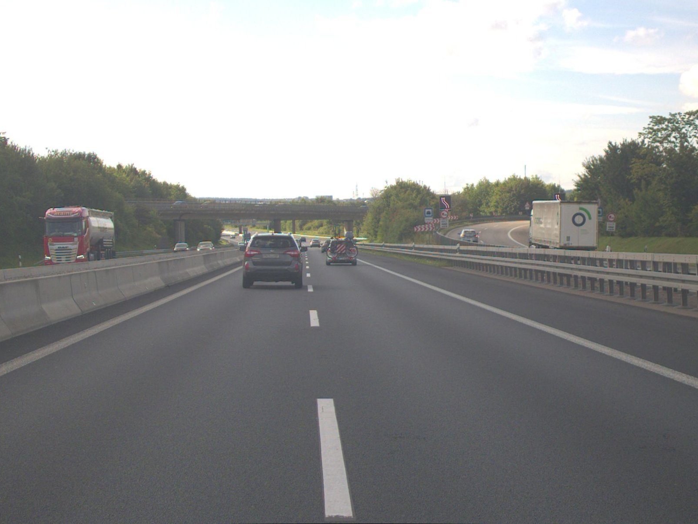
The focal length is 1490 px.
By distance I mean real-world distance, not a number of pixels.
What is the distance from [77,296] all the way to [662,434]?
18262mm

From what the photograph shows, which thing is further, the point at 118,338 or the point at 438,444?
the point at 118,338

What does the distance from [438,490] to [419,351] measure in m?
10.9

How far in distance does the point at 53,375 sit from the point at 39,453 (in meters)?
6.02

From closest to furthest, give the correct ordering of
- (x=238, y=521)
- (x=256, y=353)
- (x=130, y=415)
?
(x=238, y=521), (x=130, y=415), (x=256, y=353)

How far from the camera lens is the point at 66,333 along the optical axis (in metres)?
23.1

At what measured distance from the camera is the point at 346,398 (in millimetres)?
14114

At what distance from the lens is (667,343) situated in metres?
21.7

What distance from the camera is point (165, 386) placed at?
50.0 feet

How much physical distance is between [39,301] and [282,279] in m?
20.8

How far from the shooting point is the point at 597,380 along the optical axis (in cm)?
1609

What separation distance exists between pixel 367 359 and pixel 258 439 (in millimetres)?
7613

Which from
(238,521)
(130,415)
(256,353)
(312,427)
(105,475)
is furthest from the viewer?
(256,353)

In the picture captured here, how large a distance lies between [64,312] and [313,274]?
62.2ft

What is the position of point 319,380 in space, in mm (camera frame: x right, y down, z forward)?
(-313, 1259, 16069)

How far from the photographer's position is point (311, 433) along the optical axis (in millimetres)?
11619

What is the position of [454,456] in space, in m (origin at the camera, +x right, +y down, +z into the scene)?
(0.73, 1.34, 10.34)

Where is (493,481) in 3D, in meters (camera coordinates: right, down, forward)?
(0.89, 1.35, 9.27)

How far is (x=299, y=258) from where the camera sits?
145 ft

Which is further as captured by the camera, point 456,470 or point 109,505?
point 456,470

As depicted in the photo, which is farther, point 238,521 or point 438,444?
point 438,444

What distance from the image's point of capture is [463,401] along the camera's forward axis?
45.9ft

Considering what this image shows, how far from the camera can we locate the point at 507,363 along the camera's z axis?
18286 millimetres
